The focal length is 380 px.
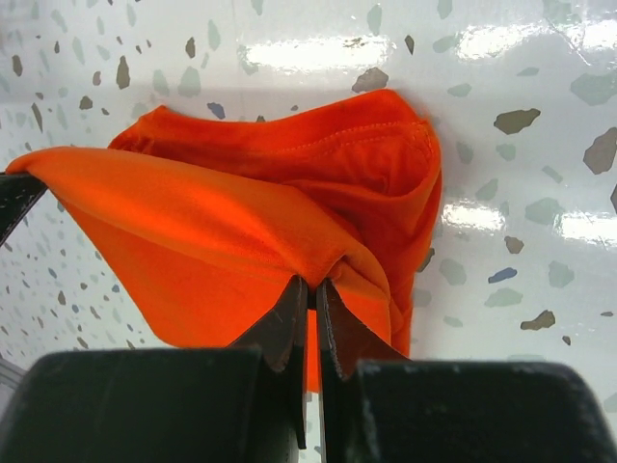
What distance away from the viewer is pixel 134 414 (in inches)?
1.20

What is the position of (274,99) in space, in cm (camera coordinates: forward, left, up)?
(23.7, 2.6, 8.6)

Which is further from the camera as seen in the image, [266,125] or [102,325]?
[102,325]

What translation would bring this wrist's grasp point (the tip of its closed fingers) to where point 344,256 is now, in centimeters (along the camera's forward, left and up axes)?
(0.1, -1.3, 1.0)

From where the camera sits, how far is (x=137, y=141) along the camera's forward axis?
0.947ft

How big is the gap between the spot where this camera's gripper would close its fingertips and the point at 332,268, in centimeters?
1.2

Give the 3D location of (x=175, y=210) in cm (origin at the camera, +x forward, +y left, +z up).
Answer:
(17.0, 6.3, 1.2)

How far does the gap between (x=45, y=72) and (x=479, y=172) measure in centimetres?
36.4

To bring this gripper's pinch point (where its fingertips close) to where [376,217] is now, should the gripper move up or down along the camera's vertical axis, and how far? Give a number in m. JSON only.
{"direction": "up", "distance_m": 0.029}

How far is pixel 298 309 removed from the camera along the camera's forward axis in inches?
4.10

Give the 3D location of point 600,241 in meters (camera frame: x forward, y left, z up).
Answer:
(0.185, -0.140, -0.002)

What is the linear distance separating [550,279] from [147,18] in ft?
0.993

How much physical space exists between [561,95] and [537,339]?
0.133 metres

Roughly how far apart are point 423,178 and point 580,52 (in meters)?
0.084

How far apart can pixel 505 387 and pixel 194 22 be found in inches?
10.87

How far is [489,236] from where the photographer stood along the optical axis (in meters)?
0.209

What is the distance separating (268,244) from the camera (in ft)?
0.479

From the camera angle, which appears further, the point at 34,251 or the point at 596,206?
the point at 34,251

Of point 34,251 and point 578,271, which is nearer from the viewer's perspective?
point 578,271

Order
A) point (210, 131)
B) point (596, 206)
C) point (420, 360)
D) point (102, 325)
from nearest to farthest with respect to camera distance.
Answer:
point (420, 360) → point (596, 206) → point (210, 131) → point (102, 325)

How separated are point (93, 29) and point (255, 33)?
148mm

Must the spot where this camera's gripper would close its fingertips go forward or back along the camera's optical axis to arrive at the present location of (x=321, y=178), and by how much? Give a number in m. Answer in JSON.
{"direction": "forward", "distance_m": 0.084}

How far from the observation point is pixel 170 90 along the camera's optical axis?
272mm

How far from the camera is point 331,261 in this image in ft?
0.455

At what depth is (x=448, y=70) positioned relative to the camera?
0.188m

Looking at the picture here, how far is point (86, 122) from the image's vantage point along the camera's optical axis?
327mm

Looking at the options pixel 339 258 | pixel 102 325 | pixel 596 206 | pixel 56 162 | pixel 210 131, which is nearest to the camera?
pixel 339 258
